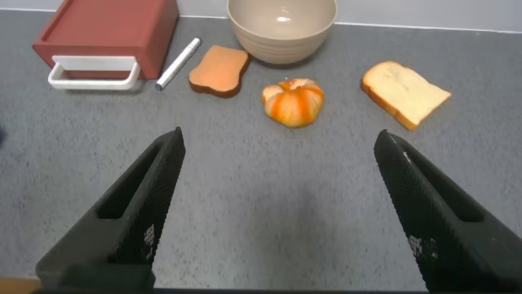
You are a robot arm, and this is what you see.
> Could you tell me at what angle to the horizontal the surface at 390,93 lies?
about 1°
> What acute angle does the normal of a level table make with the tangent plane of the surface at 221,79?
about 89°
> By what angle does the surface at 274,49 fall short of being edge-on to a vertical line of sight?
about 16°
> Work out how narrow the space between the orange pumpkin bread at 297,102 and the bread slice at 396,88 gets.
about 8.9 cm
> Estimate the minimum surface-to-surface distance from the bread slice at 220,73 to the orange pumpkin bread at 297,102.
about 4.4 cm
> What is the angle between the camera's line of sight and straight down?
about 31°
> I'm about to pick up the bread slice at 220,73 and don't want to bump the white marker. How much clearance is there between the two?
about 3.9 cm
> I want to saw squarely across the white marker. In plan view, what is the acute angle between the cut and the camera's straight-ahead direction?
about 65°
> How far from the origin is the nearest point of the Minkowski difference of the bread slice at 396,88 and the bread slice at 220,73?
about 21.1 cm
